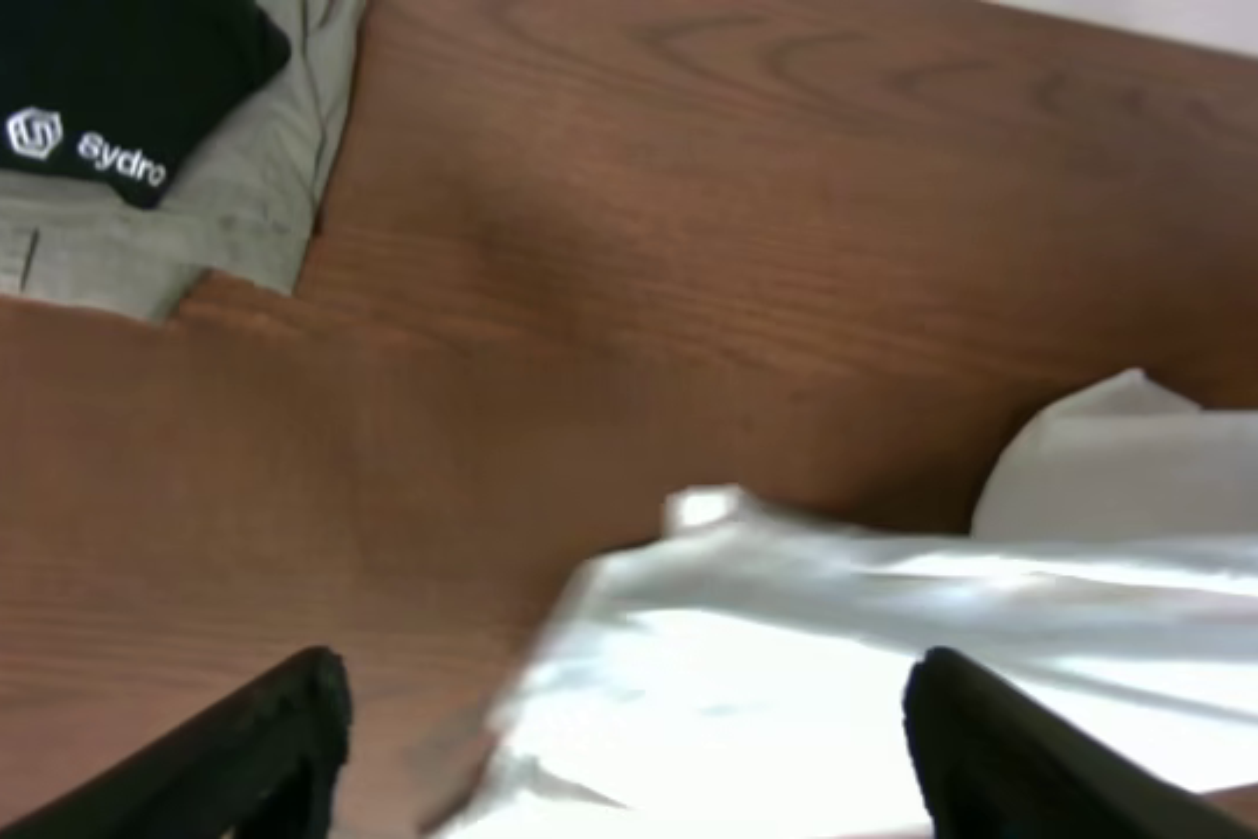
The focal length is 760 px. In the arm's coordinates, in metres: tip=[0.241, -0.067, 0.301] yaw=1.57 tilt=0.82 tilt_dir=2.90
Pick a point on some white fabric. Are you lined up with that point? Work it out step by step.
White fabric: at (697, 721)
Going straight down, the gripper lands at: (473, 684)
Error right in the image ≈ 0.115 m
Error up in the image ≈ -0.017 m
Image right, in the arm's axes = (cos(yaw), sin(yaw)) = (cos(1.57), sin(1.57)) = (0.001, 1.000)
Image up, in the arm's axes = (-sin(yaw), cos(yaw)) = (-1.000, 0.001)
Move = error right * image right + error up * image up = 0.115 * (0.001, 1.000) + (-0.017) * (-1.000, 0.001) = (0.017, 0.115) m
New position = tip + move = (0.241, -0.067) + (0.017, 0.115) = (0.258, 0.048) m
Length of the move = sqrt(0.017^2 + 0.115^2) = 0.116 m
Lined up (within 0.02 m)? 0.116 >= 0.02, so no
